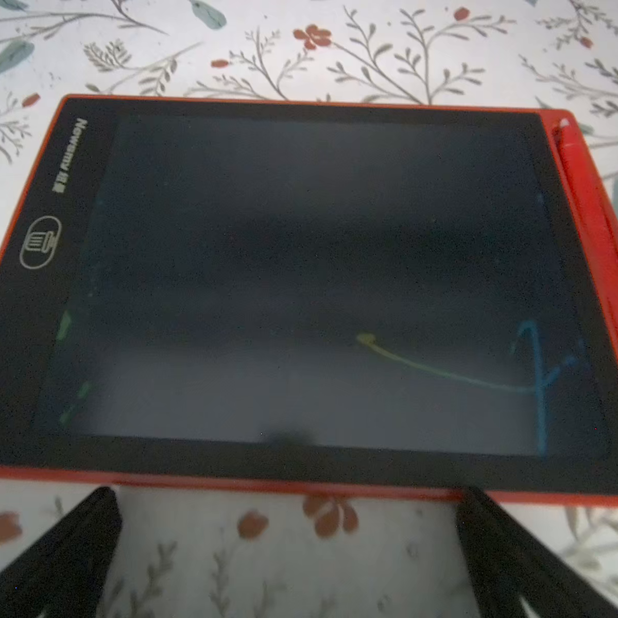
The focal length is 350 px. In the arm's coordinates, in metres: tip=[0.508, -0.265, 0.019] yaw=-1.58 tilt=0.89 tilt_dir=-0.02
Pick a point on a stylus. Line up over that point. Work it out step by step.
Stylus: at (576, 159)
Spot straight below the gripper: (285, 502)
Error right in the picture ≈ 0.117 m
Error up in the picture ≈ 0.114 m
Picture right, in the arm's axes = (cos(yaw), sin(yaw)) = (cos(-1.58), sin(-1.58)) = (-0.009, -1.000)
Picture up, in the arm's axes = (-sin(yaw), cos(yaw)) = (1.000, -0.009)
Move = error right × picture right + error up × picture up = 0.117 × (-0.009, -1.000) + 0.114 × (1.000, -0.009) = (0.113, -0.118) m
New position = tip + move = (0.508, -0.265) + (0.113, -0.118) = (0.621, -0.383) m
Distance to move = √(0.113² + (-0.118)²) = 0.163 m
Lined up already (within 0.02 m)? 0.163 ≥ 0.02, so no
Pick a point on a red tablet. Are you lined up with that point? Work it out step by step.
Red tablet: at (308, 299)
Spot straight below the gripper: (285, 502)
Error right in the picture ≈ 0.007 m
Error up in the picture ≈ 0.057 m
Picture right, in the arm's axes = (cos(yaw), sin(yaw)) = (cos(-1.58), sin(-1.58)) = (-0.009, -1.000)
Picture up, in the arm's axes = (-sin(yaw), cos(yaw)) = (1.000, -0.009)
Move = error right × picture right + error up × picture up = 0.007 × (-0.009, -1.000) + 0.057 × (1.000, -0.009) = (0.057, -0.008) m
New position = tip + move = (0.508, -0.265) + (0.057, -0.008) = (0.565, -0.273) m
Distance to move = √(0.057² + (-0.008)²) = 0.058 m
Lined up (within 0.02 m)? 0.058 ≥ 0.02, so no
